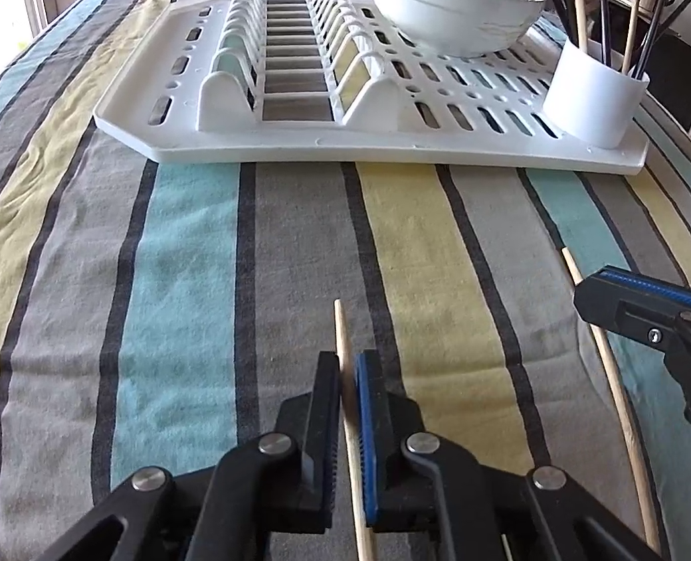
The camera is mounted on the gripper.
camera depth of the white utensil cup @ 595,103:
21.5 centimetres.
the bowl @ 452,6 vs the white drying rack @ 287,149 farther:
The bowl.
less depth (pixel 539,405 vs pixel 59,493):
Pixel 59,493.
